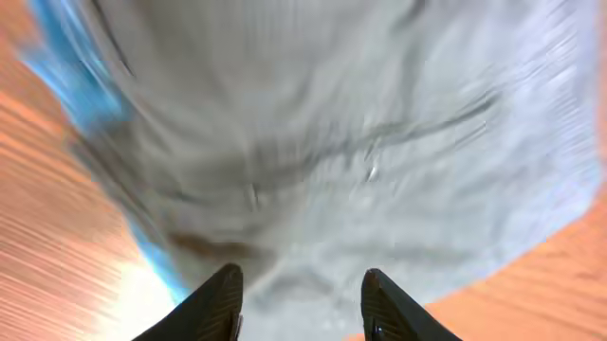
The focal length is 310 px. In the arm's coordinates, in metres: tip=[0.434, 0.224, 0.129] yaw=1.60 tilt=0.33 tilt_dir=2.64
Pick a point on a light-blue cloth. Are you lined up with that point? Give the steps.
Light-blue cloth: pixel (64, 62)
Spot straight below the gripper: (271, 185)
Offset right in the picture ≈ -0.129 m
Offset up in the picture ≈ 0.082 m
Picture right, in the arm's axes = (cos(yaw), sin(yaw)) = (cos(1.60), sin(1.60)) = (-0.029, 1.000)
Picture up, in the arm's axes = (-sin(yaw), cos(yaw)) = (-1.000, -0.029)
Move = offset right × picture right + offset up × picture up = -0.129 × (-0.029, 1.000) + 0.082 × (-1.000, -0.029) = (-0.078, -0.131) m
New position = tip + move = (0.434, 0.224) + (-0.078, -0.131) = (0.356, 0.093) m
Length of the move = √((-0.078)² + (-0.131)²) = 0.152 m
Lined up (within 0.02 m)? 0.152 ≥ 0.02, so no
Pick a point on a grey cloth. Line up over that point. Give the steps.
Grey cloth: pixel (357, 135)
Spot straight below the gripper: (271, 185)
Offset right in the picture ≈ 0.063 m
Offset up in the picture ≈ 0.036 m
Picture right, in the arm's axes = (cos(yaw), sin(yaw)) = (cos(1.60), sin(1.60)) = (-0.029, 1.000)
Picture up, in the arm's axes = (-sin(yaw), cos(yaw)) = (-1.000, -0.029)
Move = offset right × picture right + offset up × picture up = 0.063 × (-0.029, 1.000) + 0.036 × (-1.000, -0.029) = (-0.038, 0.062) m
New position = tip + move = (0.434, 0.224) + (-0.038, 0.062) = (0.396, 0.286) m
Length of the move = √((-0.038)² + 0.062²) = 0.073 m
Lined up already (within 0.02 m)? 0.073 ≥ 0.02, so no
